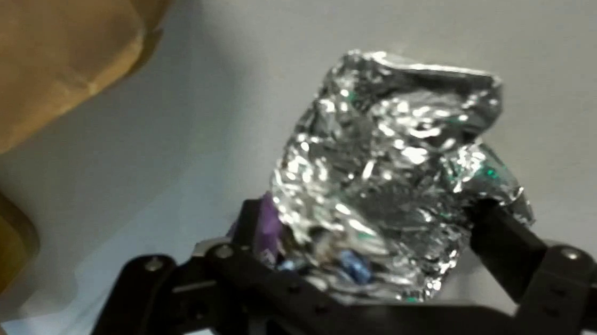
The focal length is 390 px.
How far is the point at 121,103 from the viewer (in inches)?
7.13

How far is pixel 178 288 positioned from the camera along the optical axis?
107 millimetres

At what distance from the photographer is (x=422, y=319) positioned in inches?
3.58

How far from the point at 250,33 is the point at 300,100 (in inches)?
1.34

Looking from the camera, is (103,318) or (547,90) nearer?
(103,318)

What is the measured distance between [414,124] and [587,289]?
66mm

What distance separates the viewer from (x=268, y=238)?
0.150 meters

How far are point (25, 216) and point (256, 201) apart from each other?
149mm

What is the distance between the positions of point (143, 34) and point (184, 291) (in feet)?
0.227

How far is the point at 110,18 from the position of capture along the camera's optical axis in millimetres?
94

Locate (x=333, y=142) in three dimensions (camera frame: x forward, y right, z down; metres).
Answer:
(0.143, 0.013, -0.009)

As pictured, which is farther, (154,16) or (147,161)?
(147,161)

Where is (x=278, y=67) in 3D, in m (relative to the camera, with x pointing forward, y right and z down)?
(0.163, -0.008, -0.042)

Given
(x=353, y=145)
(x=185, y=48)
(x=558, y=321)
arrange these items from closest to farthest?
(x=558, y=321) < (x=353, y=145) < (x=185, y=48)

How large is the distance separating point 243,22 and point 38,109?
8.5cm

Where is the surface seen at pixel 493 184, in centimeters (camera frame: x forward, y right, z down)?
(14.2, 7.0, 0.6)

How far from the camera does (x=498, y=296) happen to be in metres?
0.184

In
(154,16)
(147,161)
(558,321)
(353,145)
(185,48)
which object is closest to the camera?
(558,321)

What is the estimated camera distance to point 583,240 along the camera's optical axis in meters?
0.167

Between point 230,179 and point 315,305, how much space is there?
0.109 metres

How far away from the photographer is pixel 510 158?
0.527 feet

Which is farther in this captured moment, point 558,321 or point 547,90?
point 547,90

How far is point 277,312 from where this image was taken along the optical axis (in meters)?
0.085
